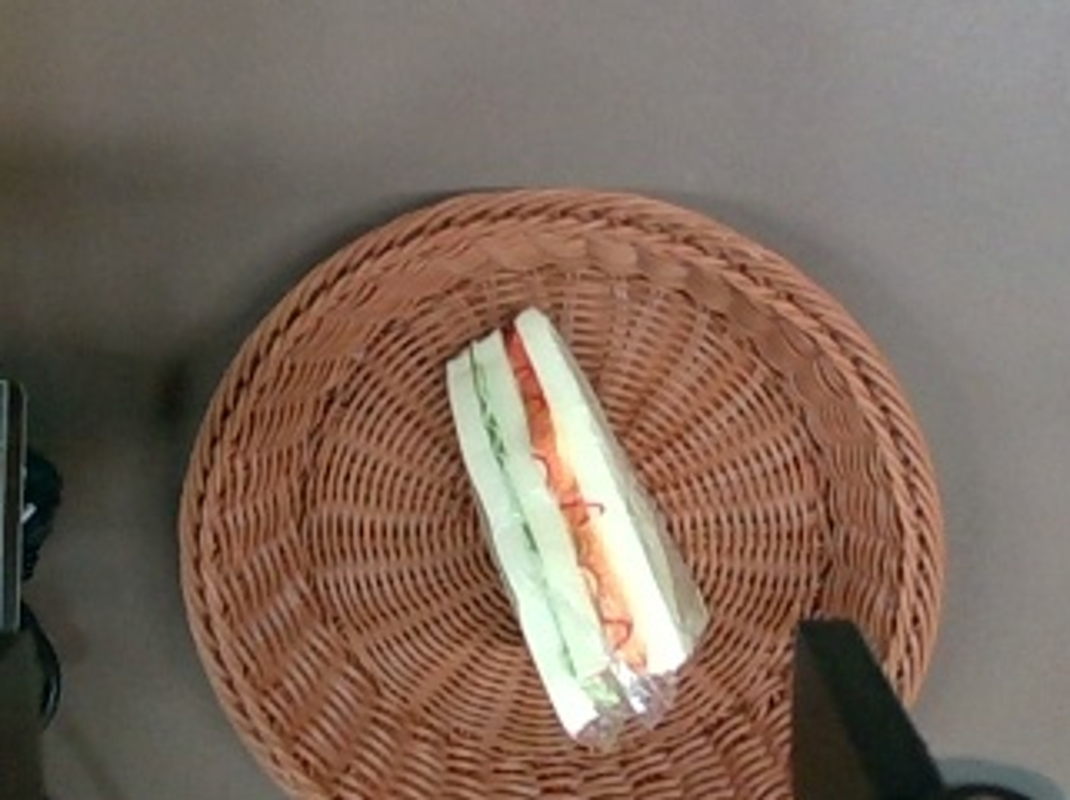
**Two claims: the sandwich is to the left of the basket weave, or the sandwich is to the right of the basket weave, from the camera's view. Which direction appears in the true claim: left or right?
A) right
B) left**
A)

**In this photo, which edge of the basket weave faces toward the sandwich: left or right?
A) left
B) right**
B)

